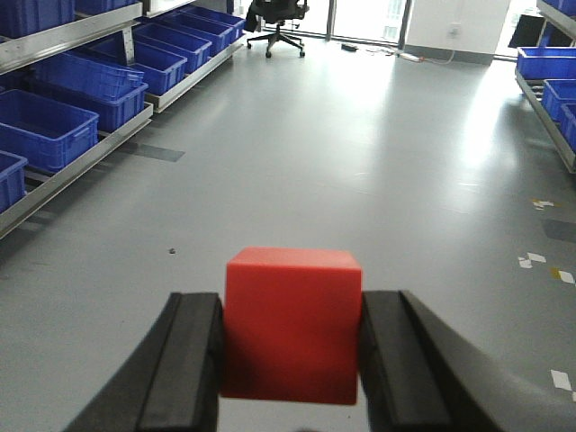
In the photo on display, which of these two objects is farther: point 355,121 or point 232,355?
point 355,121

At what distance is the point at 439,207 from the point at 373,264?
58.2 cm

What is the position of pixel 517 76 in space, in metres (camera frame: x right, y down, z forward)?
(1.750, -0.959, 3.458)

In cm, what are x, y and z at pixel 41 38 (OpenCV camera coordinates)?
(-87.3, -58.0, 159.2)

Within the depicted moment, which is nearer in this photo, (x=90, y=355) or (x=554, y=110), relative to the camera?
(x=90, y=355)

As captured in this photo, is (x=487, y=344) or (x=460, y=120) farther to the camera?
(x=460, y=120)

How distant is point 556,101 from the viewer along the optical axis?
2552 millimetres

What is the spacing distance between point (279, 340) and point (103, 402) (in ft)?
0.140

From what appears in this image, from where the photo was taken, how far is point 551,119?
2632mm

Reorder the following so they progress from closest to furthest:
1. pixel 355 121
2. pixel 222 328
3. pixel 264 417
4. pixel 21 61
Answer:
pixel 222 328, pixel 264 417, pixel 21 61, pixel 355 121

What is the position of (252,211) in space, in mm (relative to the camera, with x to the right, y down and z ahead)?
(-164, 43, 2024)

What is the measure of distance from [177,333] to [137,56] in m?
2.979

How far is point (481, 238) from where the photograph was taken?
1938 millimetres

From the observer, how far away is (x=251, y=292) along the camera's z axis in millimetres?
105

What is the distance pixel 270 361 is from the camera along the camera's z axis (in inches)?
4.28

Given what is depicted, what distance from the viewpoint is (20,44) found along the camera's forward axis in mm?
1500

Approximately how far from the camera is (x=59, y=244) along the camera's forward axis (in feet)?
5.780

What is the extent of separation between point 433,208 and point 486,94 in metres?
1.934

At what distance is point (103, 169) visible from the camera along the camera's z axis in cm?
227.3

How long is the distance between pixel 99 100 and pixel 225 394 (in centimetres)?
214.2

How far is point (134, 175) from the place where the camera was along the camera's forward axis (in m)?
2.237

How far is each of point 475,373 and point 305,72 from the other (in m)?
3.947

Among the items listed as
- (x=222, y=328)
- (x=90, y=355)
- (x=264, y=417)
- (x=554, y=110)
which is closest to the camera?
(x=222, y=328)
